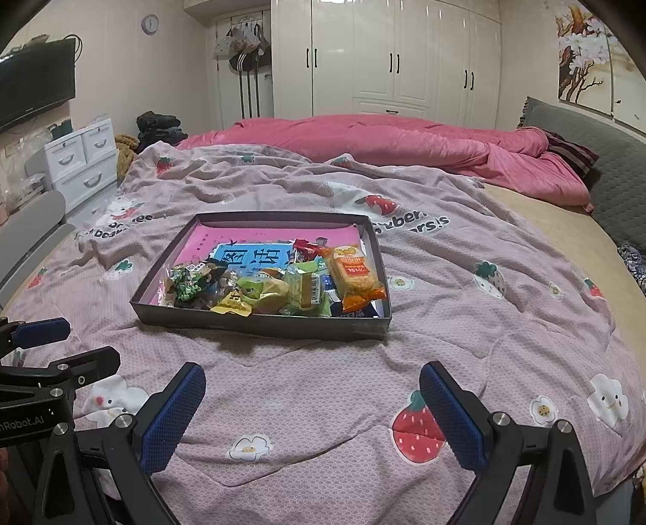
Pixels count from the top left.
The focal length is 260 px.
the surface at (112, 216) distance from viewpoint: 0.467 m.
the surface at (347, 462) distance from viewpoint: 0.155 m.
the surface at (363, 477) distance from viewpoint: 0.142 m.
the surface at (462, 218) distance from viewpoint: 0.467 m.
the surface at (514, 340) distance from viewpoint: 0.239 m.
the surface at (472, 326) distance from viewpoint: 0.257 m.
